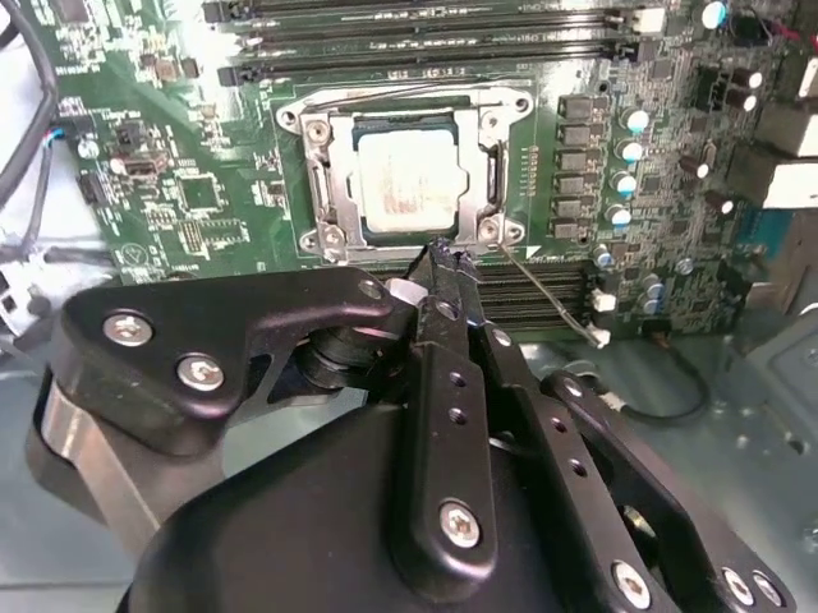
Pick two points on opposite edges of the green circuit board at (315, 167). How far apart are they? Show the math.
Real span ~ 27.8 cm
Endpoints: (78, 167), (727, 167)
Span in the image = 727 - 78 = 649 px
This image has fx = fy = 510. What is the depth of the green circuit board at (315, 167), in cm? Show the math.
Distance from the camera = focal length * real span / span in the image = 510 * 27.8 / 649 = 21.8 cm
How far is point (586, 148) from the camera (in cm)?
20.9
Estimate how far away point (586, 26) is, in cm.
18.5
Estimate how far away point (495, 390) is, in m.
0.106
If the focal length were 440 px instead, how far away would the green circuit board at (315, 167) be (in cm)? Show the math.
Distance from the camera = focal length * real span / span in the image = 440 * 27.8 / 649 = 18.8 cm
